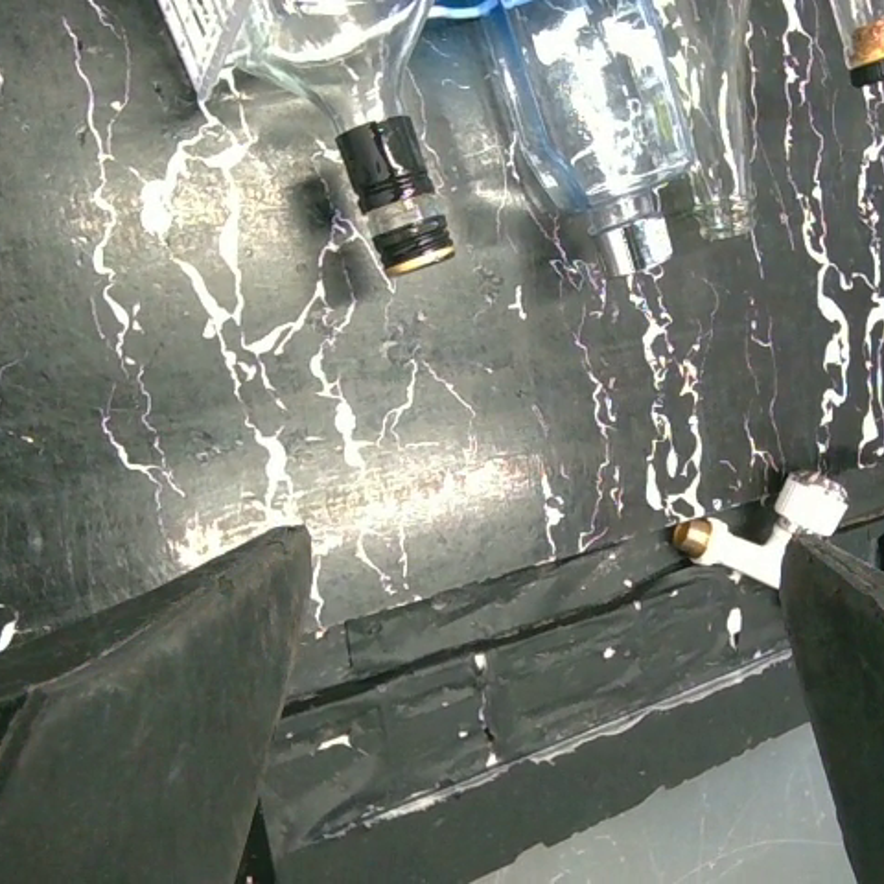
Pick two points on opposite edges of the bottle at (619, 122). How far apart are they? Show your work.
True span: about 7.0 cm
Edges: (521, 150), (681, 106)
Span in pixels = sqrt((681 - 521)^2 + (150 - 106)^2) = 166 px
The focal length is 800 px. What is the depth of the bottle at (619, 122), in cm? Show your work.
Depth = focal length * true span / span in pixels = 800 * 7.0 / 166 = 33.7 cm
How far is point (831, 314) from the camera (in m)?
0.49
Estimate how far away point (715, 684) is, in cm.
47.6
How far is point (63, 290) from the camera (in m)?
0.29
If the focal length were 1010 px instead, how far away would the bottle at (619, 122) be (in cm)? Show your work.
Depth = focal length * true span / span in pixels = 1010 * 7.0 / 166 = 42.6 cm
